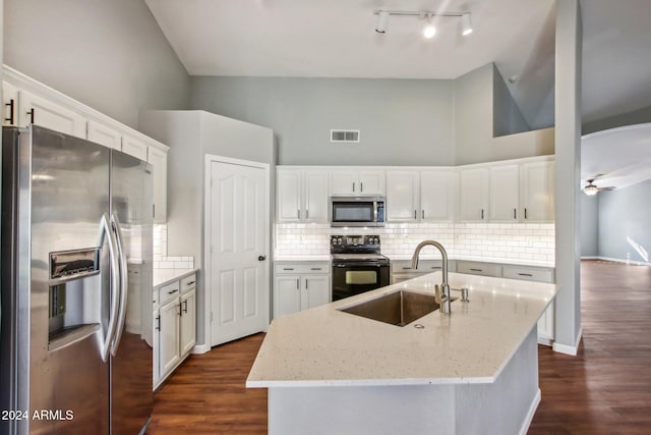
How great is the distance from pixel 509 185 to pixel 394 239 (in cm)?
172

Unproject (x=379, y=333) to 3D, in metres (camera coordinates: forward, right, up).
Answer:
(1.35, 0.25, -0.53)

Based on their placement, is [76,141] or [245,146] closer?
[76,141]

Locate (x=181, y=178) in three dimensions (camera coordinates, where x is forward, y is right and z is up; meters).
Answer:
(3.26, -1.60, 0.43)

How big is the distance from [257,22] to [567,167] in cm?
380

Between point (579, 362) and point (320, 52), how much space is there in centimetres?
467

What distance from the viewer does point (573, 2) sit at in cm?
312

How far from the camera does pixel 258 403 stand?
236 centimetres

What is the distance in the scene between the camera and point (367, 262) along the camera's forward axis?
12.9 ft

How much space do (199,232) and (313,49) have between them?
9.09 feet

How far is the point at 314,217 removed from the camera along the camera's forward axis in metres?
4.27

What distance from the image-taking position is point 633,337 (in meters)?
3.60

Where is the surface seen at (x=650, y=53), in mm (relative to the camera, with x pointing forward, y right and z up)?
(3990, 4428, 2232)

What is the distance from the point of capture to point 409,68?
4.39m

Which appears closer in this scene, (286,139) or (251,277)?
(251,277)

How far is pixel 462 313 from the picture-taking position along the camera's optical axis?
164 cm

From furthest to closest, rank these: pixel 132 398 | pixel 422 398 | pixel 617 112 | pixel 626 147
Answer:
pixel 626 147, pixel 617 112, pixel 132 398, pixel 422 398

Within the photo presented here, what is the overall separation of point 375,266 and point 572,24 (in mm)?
3445

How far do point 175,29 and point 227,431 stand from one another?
163 inches

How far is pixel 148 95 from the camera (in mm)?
3234

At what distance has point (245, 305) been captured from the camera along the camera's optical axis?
3.67 m

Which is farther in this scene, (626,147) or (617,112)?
(626,147)

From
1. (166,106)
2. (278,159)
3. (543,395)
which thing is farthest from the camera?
(278,159)
